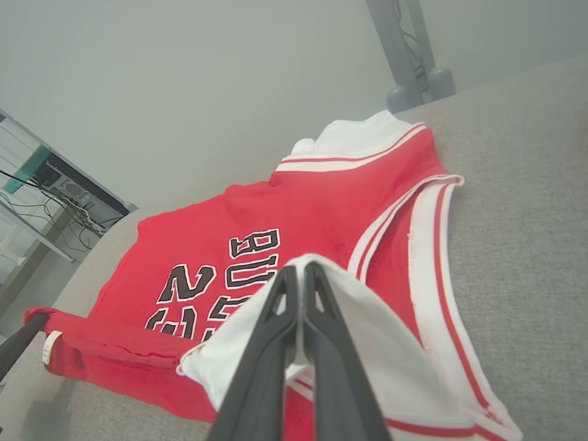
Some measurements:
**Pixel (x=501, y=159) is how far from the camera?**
Approximately 20.8cm.

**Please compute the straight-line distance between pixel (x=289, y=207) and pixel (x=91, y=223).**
The distance is about 146.8cm.

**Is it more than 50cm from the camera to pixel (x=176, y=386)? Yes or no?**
no

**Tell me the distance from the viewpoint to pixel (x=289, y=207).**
The depth is 28.2cm.

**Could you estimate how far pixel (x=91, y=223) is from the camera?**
Maybe 141.7cm.

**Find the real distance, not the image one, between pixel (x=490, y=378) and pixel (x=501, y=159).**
It comes to 14.5cm.

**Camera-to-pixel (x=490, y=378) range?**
The depth is 13.5cm.

